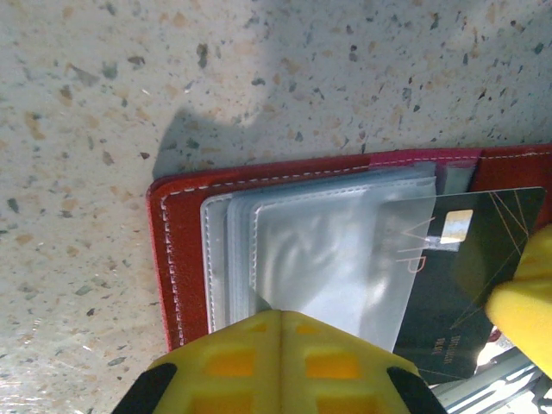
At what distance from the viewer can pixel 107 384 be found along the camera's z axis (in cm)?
9.4

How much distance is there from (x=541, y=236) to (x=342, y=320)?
0.278 ft

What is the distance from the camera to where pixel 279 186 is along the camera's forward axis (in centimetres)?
8.0

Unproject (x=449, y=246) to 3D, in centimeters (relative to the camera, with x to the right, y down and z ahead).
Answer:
(5.3, 1.2, 10.2)

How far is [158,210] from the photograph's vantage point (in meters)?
0.071

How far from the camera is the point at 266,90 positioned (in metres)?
0.073

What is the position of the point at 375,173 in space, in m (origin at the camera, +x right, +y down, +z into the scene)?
(0.027, -0.009, 0.090)

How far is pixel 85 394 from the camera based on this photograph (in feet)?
0.304

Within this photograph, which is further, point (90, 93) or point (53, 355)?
point (53, 355)

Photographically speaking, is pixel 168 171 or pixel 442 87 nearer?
pixel 168 171

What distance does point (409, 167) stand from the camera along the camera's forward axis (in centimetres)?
9.6

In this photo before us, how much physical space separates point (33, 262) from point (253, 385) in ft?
0.172

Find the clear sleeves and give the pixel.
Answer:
(319, 250)

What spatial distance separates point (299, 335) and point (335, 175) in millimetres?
41

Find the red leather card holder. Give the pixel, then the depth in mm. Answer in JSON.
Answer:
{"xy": [177, 259], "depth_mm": 77}

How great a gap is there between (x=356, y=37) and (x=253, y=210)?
4.6 centimetres

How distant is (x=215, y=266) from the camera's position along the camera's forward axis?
8.1 cm

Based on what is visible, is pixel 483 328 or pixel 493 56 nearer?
pixel 493 56

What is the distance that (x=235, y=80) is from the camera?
70mm
